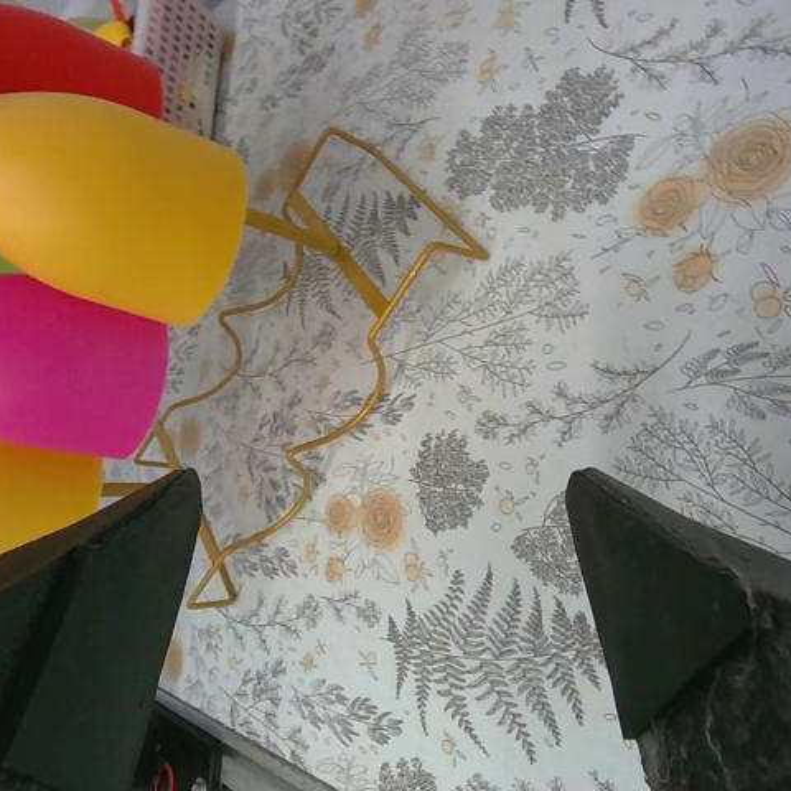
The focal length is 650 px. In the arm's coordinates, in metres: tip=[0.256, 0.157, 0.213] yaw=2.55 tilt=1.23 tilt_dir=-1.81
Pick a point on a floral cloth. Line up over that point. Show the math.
Floral cloth: pixel (681, 182)
Where the gripper would land: (700, 512)
Offset right in the picture ≈ 0.009 m, after correcting for the viewing angle (in raw pixels, the point is left of the landing spot)
Offset up in the picture ≈ 0.161 m
Picture right, in the arm's axes = (cos(yaw), sin(yaw)) = (cos(2.55), sin(2.55)) = (-0.830, 0.558)
Picture up, in the arm's axes = (-sin(yaw), cos(yaw)) = (-0.558, -0.830)
Move = offset right × picture right + offset up × picture up = 0.009 × (-0.830, 0.558) + 0.161 × (-0.558, -0.830) = (-0.097, -0.129) m
Target = tip + move = (0.256, 0.157) + (-0.097, -0.129) = (0.159, 0.028) m
Distance to move = √((-0.097)² + (-0.129)²) = 0.161 m
Already lined up (within 0.02 m)? 0.161 ≥ 0.02, so no
